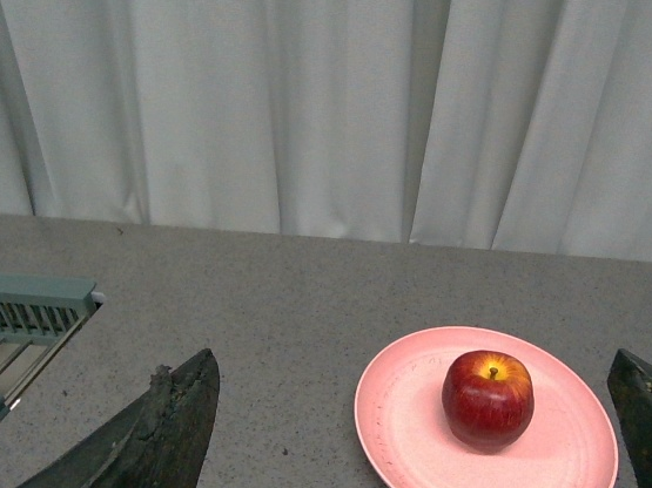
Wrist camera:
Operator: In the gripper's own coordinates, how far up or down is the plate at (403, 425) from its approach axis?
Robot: down 260 millimeters
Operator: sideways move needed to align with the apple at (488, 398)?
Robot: right 87 millimeters
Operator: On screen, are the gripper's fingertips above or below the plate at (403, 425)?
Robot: above
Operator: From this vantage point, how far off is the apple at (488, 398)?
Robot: 372 millimeters
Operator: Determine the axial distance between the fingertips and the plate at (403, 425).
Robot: 223 millimeters
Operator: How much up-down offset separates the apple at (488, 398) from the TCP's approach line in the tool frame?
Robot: down 201 millimeters
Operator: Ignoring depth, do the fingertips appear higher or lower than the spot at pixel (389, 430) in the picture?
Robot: higher
